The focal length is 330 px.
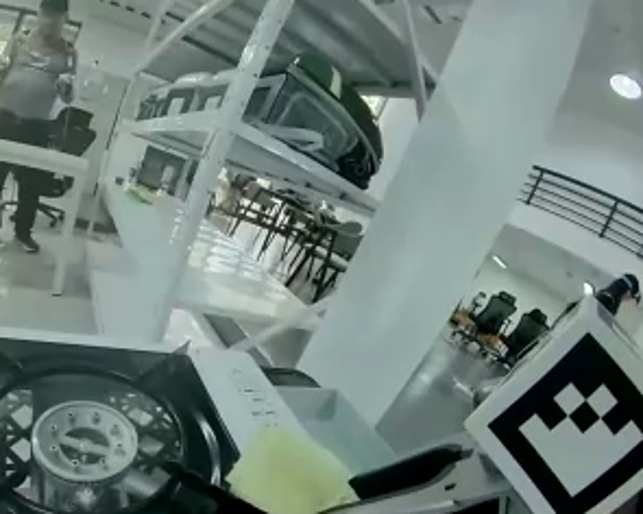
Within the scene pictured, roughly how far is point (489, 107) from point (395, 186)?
294mm

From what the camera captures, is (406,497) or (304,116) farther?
(304,116)

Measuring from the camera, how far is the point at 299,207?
3.750m

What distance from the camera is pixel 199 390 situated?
253 millimetres

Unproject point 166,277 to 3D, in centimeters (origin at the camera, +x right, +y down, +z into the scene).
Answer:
(-32.8, 3.2, 66.0)

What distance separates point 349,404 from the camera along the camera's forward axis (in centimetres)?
46.8

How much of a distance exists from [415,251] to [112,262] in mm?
1970

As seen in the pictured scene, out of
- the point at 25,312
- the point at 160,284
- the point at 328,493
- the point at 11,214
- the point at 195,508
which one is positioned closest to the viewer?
the point at 195,508

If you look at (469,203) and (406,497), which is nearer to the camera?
(406,497)

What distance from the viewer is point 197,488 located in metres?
0.143

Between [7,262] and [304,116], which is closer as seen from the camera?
[304,116]

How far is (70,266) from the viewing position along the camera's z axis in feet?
6.209

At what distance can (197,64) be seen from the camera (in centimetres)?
160.0

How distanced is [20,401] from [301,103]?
31.23 inches

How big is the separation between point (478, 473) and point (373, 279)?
2.385ft

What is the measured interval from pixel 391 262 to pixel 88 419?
0.753m

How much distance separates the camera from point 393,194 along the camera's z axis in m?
0.886

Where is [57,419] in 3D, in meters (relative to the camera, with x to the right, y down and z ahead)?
(-0.168, 0.094, 0.148)

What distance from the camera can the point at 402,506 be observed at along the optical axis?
0.137 m

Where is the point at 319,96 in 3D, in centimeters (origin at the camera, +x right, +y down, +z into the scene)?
(0.4, -37.2, 78.3)

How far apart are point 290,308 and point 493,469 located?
38.56 inches

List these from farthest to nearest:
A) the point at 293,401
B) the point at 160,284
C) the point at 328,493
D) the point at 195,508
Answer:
the point at 160,284 → the point at 293,401 → the point at 328,493 → the point at 195,508

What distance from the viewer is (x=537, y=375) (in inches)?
4.29
